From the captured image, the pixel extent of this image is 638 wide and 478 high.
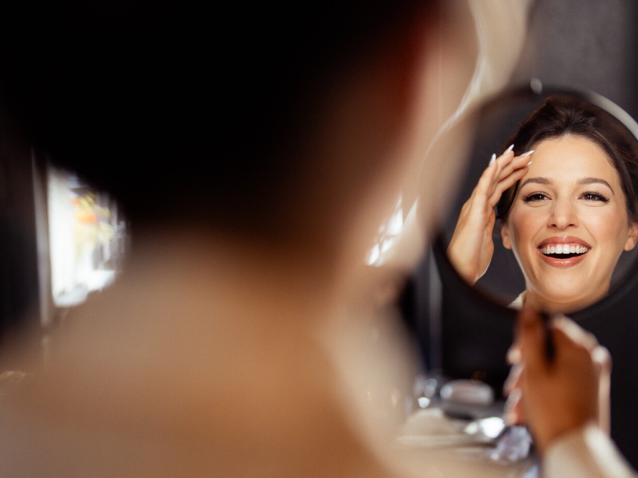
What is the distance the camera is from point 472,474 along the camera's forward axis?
1.89 feet

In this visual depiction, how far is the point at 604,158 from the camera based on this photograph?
0.53m

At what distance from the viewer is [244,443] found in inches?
22.8

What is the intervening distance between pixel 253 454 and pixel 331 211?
1.05ft

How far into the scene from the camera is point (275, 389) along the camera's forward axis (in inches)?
23.1

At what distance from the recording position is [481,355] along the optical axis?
589 mm

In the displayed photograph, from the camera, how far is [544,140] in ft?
1.76

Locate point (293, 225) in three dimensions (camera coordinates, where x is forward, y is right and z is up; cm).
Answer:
(58, -3, 2)

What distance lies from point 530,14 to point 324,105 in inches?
10.8

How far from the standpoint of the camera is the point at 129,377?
0.59 m

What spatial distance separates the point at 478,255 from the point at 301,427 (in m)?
0.30

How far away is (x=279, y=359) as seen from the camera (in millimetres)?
590

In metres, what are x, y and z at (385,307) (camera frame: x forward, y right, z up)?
(0.59, 0.08, -0.09)

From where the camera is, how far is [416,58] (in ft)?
1.88

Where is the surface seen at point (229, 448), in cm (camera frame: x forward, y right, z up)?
(58, -11, -26)

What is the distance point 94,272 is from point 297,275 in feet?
0.84

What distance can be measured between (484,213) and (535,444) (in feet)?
0.93

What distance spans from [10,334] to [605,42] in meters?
0.84
